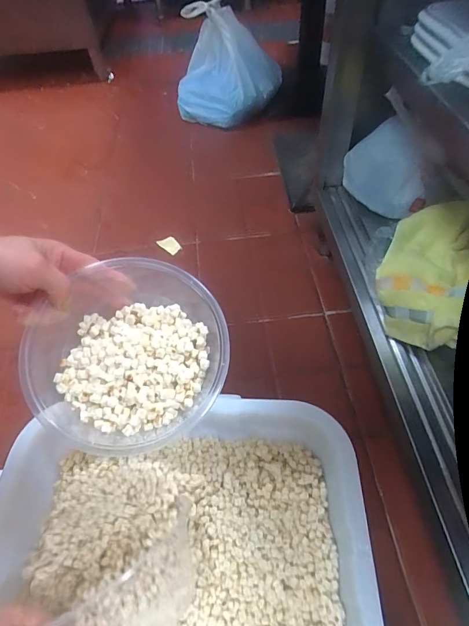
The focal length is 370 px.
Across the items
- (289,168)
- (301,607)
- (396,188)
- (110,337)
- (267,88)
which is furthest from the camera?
(267,88)

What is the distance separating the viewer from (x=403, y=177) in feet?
2.327

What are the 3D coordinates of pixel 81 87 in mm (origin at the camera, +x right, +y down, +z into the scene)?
(-710, -1050, 1702)

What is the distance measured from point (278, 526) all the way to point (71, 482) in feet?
0.834

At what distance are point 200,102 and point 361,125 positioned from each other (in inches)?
29.89

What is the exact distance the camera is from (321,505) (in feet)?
1.415

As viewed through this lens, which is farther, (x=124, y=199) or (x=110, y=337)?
(x=124, y=199)

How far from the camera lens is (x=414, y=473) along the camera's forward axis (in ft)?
2.125

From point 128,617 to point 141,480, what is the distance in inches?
4.86

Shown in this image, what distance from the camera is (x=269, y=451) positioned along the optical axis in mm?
469

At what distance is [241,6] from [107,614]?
2694mm

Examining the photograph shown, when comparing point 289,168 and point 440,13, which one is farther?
point 289,168

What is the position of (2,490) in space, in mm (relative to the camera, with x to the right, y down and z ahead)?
(-249, 189, 391)

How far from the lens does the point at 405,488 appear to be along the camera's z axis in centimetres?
65.1

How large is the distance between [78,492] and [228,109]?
1.339 m

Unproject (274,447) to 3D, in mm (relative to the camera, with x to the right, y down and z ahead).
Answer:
(52, 174, 475)

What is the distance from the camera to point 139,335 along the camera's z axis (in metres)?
0.347

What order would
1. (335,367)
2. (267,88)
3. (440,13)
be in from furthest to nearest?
(267,88), (335,367), (440,13)

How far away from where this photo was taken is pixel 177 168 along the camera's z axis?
1.365m

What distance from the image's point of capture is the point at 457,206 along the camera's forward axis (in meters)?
0.626

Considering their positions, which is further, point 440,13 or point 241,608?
point 440,13

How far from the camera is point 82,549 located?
393mm

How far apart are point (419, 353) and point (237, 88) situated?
1182 mm
